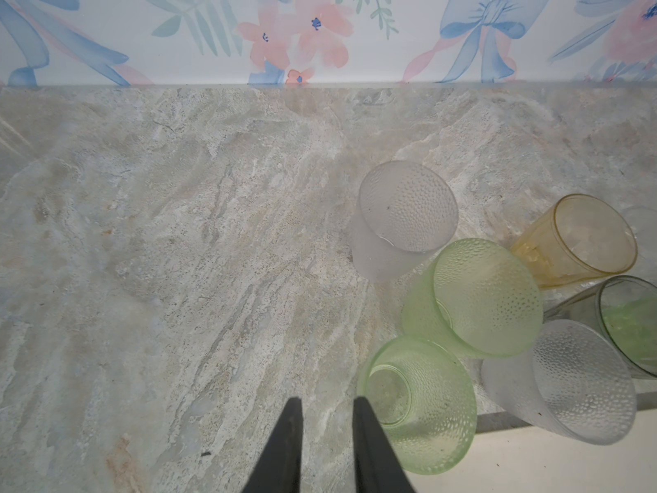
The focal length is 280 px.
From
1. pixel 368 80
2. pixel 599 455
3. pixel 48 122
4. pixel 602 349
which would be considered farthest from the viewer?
pixel 368 80

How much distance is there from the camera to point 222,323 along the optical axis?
0.259 metres

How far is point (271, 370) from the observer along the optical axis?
0.246 metres

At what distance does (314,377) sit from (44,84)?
498 millimetres

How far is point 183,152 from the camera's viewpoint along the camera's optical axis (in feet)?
1.094

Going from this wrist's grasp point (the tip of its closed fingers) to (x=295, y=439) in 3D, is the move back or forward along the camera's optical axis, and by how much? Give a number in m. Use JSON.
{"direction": "back", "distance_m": 0.020}

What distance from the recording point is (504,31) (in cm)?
40.2

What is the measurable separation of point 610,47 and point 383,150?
0.429 metres

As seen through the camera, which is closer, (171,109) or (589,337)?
(589,337)

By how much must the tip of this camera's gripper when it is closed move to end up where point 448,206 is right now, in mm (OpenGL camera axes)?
(91, 81, -117)

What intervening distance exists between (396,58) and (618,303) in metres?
0.385

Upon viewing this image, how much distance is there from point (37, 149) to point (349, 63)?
0.399 meters

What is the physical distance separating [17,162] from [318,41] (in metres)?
0.377

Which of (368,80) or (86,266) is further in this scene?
(368,80)

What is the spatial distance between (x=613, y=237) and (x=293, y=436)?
1.078 feet

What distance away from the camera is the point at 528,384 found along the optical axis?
187 millimetres

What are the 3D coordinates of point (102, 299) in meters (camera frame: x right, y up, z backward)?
(-0.210, -0.046, -0.258)

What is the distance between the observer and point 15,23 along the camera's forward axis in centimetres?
32.1

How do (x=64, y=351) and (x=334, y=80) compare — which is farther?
(x=334, y=80)

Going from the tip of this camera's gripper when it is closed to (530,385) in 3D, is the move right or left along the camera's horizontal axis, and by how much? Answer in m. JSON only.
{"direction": "right", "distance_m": 0.137}

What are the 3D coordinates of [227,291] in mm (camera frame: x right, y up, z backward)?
(-99, -41, -271)

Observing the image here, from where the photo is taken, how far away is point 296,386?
0.242 m

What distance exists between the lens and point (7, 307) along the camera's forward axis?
9.80 inches

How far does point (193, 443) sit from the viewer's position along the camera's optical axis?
219mm

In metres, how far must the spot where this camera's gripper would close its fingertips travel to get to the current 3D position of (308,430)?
0.164

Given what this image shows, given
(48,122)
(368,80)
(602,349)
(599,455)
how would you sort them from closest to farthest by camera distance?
(602,349)
(599,455)
(48,122)
(368,80)

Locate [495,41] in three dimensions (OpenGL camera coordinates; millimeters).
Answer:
(247, 283, -413)
